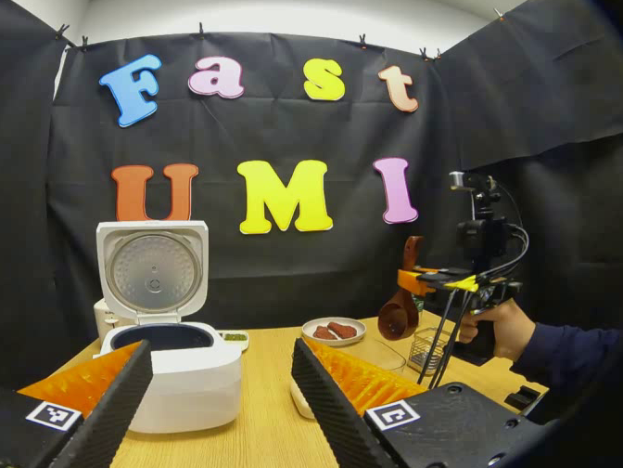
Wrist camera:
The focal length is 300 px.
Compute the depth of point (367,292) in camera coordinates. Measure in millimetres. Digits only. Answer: 1105
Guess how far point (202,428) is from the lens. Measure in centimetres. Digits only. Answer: 35.3
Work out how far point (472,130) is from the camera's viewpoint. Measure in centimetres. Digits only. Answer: 105.4
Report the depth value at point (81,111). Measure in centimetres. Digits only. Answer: 76.7
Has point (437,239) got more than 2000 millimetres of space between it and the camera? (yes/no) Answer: No
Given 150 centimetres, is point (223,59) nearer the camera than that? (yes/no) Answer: Yes
